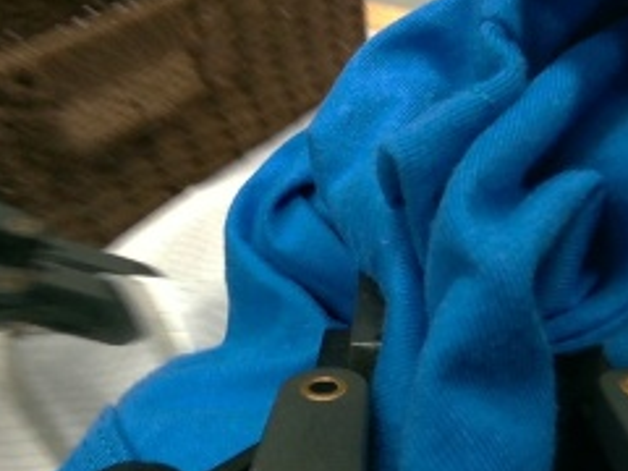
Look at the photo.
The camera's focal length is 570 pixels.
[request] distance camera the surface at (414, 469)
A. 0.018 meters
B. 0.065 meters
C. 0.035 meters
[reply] B
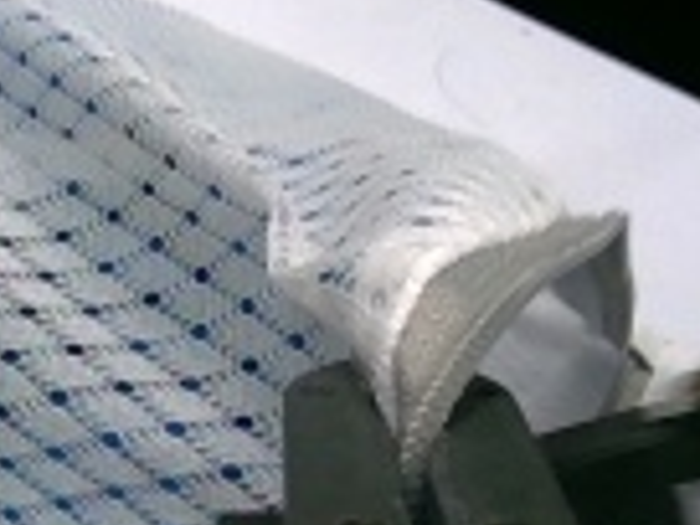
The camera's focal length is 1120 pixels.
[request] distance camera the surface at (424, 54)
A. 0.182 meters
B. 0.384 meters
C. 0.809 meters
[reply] B
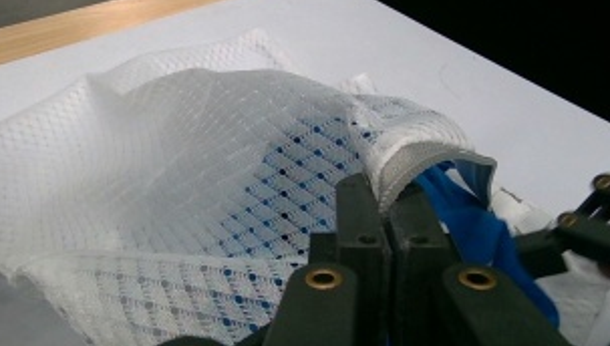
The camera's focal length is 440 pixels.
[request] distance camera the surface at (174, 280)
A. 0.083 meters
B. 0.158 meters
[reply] B
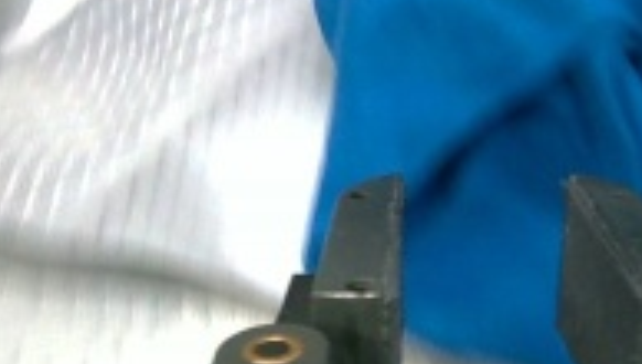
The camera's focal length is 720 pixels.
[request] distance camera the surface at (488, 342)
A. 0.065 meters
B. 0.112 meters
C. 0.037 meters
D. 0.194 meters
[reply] B
